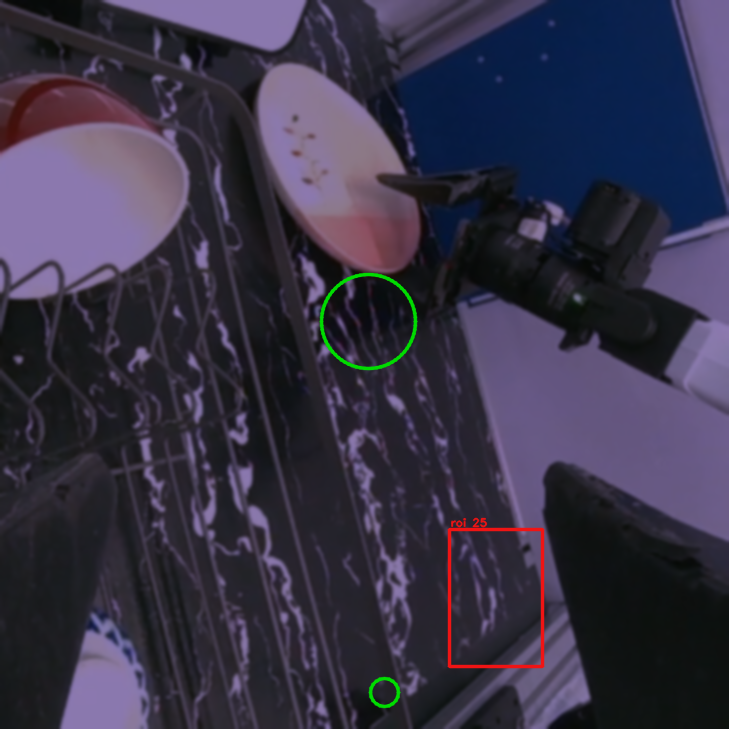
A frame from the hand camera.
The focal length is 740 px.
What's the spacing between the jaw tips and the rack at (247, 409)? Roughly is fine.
38 cm
